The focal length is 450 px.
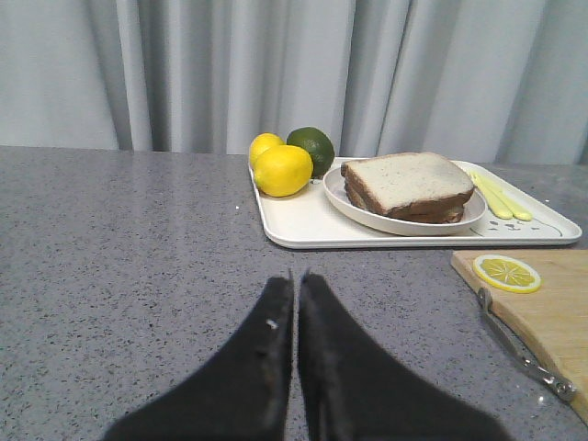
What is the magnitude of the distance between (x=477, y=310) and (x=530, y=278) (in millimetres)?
69

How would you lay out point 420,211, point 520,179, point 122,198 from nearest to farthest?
1. point 420,211
2. point 122,198
3. point 520,179

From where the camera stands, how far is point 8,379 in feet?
0.93

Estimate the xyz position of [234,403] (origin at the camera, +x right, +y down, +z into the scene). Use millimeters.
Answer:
(-9, 29, 65)

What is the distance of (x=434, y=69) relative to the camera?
74.2 centimetres

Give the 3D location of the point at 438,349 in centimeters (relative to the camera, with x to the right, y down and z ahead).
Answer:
(10.7, 11.1, 33.7)

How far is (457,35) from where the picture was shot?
74.2 centimetres

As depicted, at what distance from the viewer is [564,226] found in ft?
1.85

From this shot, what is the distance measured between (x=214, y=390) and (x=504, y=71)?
0.80m

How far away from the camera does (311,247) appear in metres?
0.46

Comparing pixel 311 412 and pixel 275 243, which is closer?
pixel 311 412

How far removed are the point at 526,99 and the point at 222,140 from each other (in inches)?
20.58

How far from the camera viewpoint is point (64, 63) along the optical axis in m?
0.62

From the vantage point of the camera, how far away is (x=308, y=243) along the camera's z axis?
456 mm

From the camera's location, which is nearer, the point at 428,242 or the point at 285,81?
the point at 428,242

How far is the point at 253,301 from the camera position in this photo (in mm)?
377

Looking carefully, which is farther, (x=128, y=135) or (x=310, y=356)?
(x=128, y=135)

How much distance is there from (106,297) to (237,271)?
11.2cm

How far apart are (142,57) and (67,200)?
0.24 meters

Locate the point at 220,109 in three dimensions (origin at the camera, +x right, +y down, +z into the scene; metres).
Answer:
(-0.114, -0.139, 0.697)

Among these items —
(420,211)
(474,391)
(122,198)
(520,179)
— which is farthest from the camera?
(520,179)

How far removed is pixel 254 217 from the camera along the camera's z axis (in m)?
0.52

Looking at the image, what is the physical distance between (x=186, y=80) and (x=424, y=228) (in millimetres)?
403
